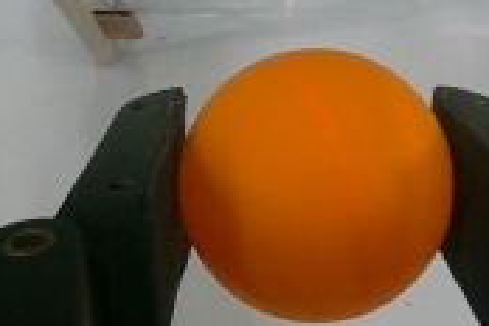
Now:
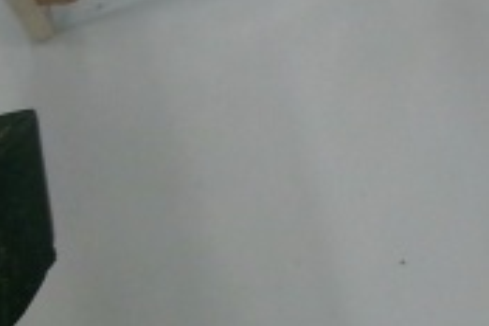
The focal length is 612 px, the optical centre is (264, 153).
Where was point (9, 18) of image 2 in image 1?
[80, 39]
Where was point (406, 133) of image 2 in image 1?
hidden
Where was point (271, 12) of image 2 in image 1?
hidden
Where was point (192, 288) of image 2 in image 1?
[219, 301]
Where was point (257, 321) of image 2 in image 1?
out of view
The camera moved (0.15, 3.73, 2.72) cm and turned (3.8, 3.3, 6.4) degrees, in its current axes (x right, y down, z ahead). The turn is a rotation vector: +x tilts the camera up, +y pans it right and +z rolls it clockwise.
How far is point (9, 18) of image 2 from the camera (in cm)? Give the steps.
Match in image 1: (80, 39)
Lens distortion: small
Without the rotation = (80, 39) rotated by (-3.8, -3.3, -6.4) degrees = (33, 102)
Shift in y = 102 − 18 = 84 px
Pixels from centre = 102 − 153 = -51 px
Depth = (focal length × move down − pixels from centre × move ahead) / shift = (612 × 3.73 − (-51) × 2.72) / 84 = (2282.76 − (-138.72)) / 84 = 2421.48 / 84 = 28.8 cm
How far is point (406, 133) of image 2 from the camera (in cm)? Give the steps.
Match in image 1: hidden, so can't triangulate
Depth ≈ 27.3 cm
